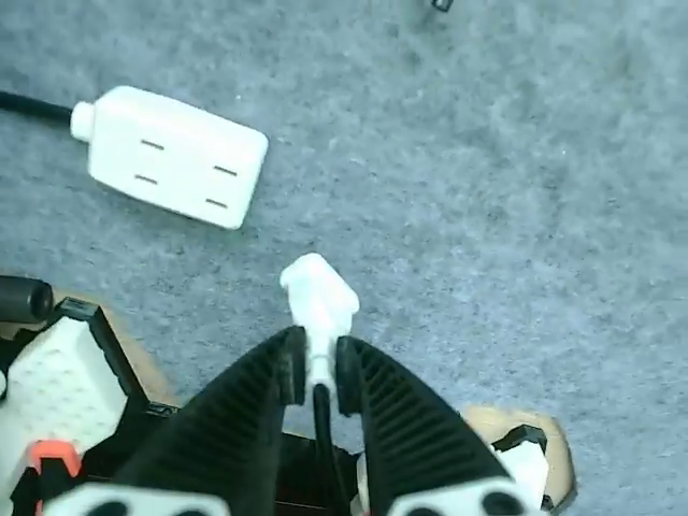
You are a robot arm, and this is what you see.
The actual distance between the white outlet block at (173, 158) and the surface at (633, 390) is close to 24 cm.
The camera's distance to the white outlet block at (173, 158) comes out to 14 cm.
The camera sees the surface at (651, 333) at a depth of 22 cm.
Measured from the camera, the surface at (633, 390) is 24 cm away.
